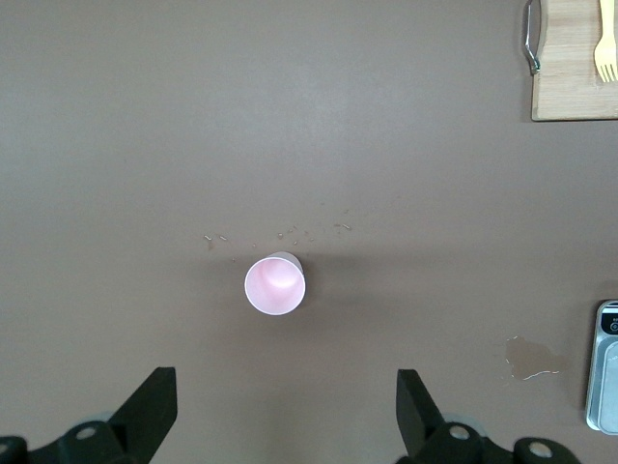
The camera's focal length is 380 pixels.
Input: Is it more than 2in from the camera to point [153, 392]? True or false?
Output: True
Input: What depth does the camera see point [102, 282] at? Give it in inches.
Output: About 22.4in
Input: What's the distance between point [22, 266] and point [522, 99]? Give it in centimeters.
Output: About 76.5cm
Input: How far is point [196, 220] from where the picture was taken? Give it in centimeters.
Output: About 54.5cm
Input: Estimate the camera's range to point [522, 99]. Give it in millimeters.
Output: About 498mm
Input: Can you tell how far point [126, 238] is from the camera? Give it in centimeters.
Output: About 55.4cm
